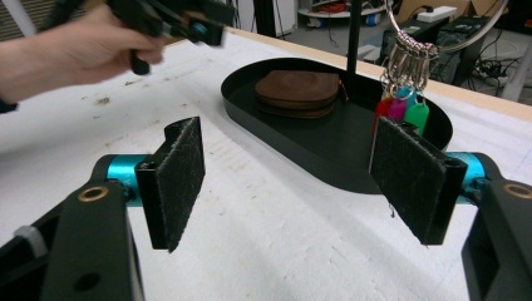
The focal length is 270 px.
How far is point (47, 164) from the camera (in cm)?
33.4
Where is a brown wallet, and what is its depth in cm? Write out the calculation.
Pixel: (296, 93)
Edge pixels: (256, 94), (336, 94)
Size in the image = 336 - 256 = 80 px
True size ≈ 10.0 cm
Distance = focal length × true size / size in the image = 270 × 10.0 / 80 = 33.8 cm
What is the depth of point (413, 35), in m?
1.32
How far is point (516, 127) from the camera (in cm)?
28.9
